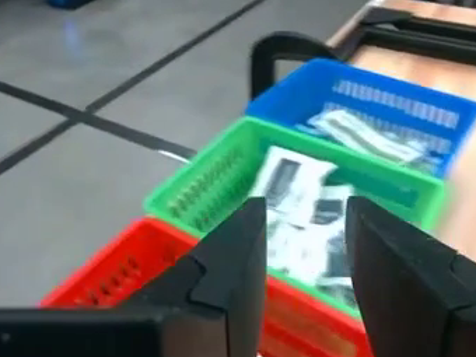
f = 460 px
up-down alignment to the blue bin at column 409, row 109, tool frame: 5.0 centimetres down
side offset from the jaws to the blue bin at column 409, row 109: 10.8 centimetres to the right
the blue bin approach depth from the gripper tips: 27.2 centimetres
